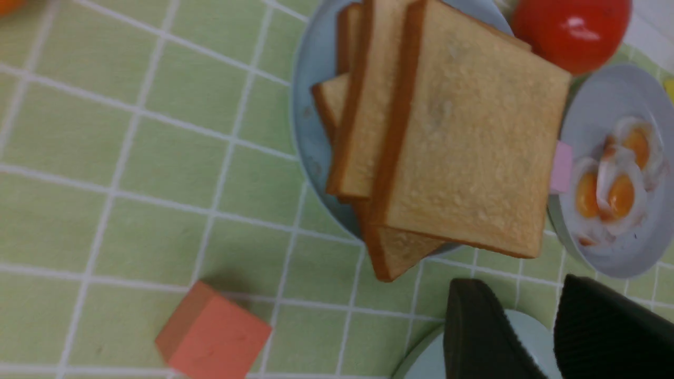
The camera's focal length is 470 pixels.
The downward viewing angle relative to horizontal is 60 deg.
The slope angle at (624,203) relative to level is 16 deg.
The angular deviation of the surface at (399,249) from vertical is 87 deg.
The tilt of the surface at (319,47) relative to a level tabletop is 15 deg.
